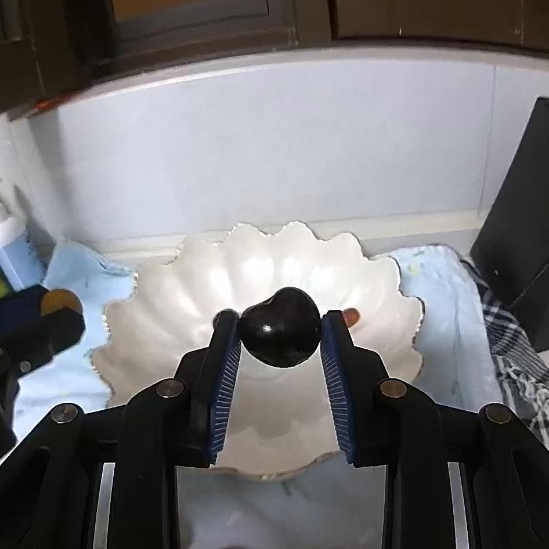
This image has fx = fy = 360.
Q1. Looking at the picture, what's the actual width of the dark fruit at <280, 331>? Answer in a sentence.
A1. To fit around the dark fruit at <280, 331>, the fingers should spread 27mm.

